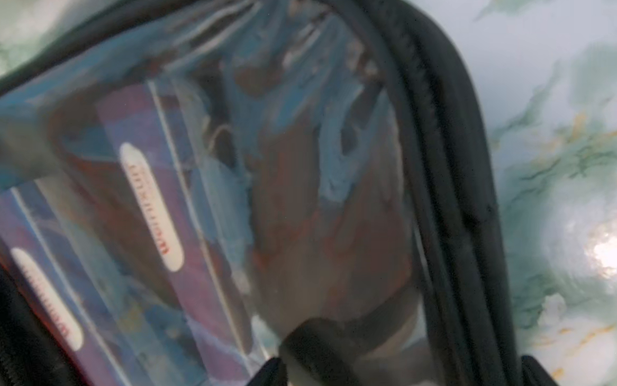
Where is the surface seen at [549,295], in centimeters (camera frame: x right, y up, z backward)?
(7.0, -2.8, -9.2)

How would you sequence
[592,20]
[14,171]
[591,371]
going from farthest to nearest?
[14,171], [591,371], [592,20]

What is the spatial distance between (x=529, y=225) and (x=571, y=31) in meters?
0.05

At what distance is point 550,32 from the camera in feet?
0.25

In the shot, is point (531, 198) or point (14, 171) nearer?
point (531, 198)

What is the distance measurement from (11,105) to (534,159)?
14.7cm

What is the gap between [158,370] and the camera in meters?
0.12

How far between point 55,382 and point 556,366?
18.2 centimetres

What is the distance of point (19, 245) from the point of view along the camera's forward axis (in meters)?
0.13

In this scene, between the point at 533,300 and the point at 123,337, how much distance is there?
12.4 cm

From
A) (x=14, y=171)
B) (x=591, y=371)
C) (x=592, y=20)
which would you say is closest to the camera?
(x=592, y=20)

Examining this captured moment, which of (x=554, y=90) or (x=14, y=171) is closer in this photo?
(x=554, y=90)

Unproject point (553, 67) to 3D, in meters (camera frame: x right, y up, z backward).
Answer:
(0.061, 0.030, -0.077)

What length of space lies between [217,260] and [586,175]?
0.10 meters

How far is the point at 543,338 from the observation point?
96mm

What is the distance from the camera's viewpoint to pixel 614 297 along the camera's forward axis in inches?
3.29

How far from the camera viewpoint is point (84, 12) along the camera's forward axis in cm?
13.9

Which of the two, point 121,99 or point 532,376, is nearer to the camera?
point 532,376

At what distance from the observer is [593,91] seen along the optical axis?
0.07m

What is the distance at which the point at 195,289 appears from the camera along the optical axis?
0.373 feet

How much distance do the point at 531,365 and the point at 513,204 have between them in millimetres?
38

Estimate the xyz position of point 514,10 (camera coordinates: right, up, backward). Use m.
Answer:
(0.051, 0.043, -0.078)

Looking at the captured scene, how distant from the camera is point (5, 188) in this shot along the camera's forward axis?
128mm
